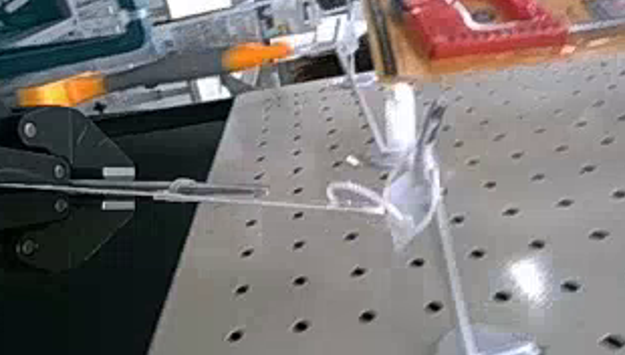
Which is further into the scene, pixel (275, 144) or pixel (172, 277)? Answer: My answer is pixel (275, 144).
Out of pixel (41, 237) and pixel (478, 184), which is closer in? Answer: Pixel (41, 237) is closer to the camera.
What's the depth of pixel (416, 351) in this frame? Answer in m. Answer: It's roughly 0.170 meters from the lens.
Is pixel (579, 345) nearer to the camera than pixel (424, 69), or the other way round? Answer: Pixel (579, 345) is the nearer one.
